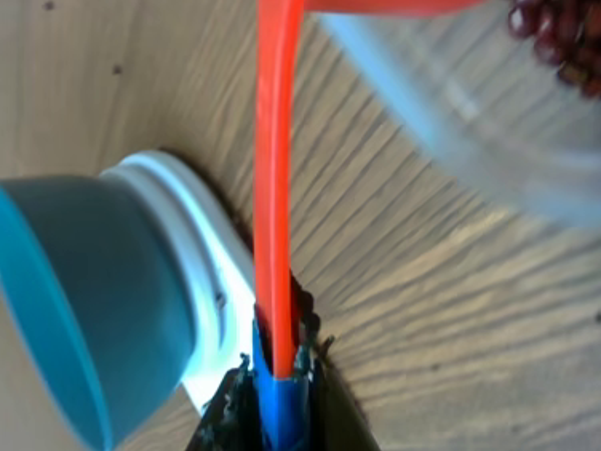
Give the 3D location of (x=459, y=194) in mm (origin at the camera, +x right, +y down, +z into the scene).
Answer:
(57, -11, 185)

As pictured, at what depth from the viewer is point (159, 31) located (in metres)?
0.294

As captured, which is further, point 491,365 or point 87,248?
point 87,248

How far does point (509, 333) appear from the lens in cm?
18.9

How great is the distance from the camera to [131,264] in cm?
25.8

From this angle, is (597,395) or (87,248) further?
(87,248)

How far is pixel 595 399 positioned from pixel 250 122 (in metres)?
0.186

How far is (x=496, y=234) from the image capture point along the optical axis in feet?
0.587

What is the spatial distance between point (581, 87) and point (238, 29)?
0.574ft

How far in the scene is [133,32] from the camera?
317 mm

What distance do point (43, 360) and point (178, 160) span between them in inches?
6.76

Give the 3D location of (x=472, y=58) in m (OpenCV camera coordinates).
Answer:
(0.055, -0.054, 0.164)

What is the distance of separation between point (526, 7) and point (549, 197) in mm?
70

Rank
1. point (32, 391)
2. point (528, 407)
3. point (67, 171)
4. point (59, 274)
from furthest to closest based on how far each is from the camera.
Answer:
point (32, 391) → point (67, 171) → point (59, 274) → point (528, 407)

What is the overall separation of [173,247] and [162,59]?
11.3cm

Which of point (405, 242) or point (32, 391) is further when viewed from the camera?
point (32, 391)

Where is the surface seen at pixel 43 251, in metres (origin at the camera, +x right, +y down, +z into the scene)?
(-0.114, 0.012, 0.229)

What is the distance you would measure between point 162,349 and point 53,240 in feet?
0.251

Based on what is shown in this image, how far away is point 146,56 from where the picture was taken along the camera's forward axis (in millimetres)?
314

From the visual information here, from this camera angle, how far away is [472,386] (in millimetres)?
210

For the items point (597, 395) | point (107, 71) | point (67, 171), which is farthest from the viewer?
point (67, 171)

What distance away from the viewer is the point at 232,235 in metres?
0.286

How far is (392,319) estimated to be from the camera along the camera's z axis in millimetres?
232
